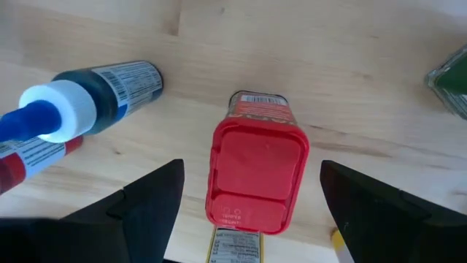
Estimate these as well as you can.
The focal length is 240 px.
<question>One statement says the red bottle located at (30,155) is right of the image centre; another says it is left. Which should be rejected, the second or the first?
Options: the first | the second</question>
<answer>the first</answer>
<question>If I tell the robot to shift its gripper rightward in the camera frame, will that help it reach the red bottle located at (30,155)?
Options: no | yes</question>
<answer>no</answer>
